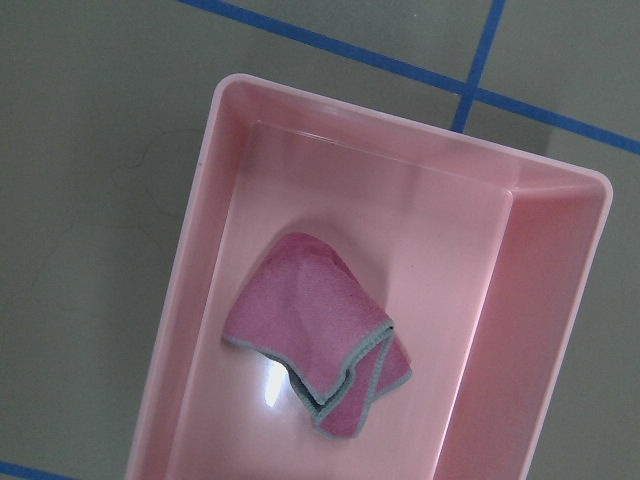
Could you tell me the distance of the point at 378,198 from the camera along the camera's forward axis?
1.215 ft

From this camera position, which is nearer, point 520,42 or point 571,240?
point 571,240

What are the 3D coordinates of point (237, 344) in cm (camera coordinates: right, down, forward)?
(-6.5, 8.2, 35.9)

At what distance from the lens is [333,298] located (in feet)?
1.02

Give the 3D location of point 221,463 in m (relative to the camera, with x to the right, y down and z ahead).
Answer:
(-0.083, 0.187, 0.383)

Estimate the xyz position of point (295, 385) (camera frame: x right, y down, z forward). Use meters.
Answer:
(-0.020, 0.114, 0.357)

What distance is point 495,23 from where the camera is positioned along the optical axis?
0.36m

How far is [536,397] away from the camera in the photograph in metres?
0.30

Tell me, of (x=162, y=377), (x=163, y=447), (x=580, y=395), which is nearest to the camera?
(x=162, y=377)

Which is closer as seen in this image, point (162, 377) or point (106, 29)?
point (162, 377)

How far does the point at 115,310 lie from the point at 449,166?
0.28m

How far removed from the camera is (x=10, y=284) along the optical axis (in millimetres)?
361

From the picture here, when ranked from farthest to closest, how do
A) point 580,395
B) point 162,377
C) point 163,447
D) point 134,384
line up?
point 580,395 → point 134,384 → point 163,447 → point 162,377

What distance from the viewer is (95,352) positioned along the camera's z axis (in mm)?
370

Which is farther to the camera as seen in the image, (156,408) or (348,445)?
(348,445)

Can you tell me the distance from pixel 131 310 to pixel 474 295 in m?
0.28

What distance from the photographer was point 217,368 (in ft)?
1.23

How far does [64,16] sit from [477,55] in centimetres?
31.7

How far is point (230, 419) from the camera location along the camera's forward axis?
380mm

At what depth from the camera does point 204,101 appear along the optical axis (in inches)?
14.02

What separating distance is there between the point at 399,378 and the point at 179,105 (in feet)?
0.91

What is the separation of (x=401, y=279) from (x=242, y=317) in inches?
5.16

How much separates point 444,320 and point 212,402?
20.2 centimetres
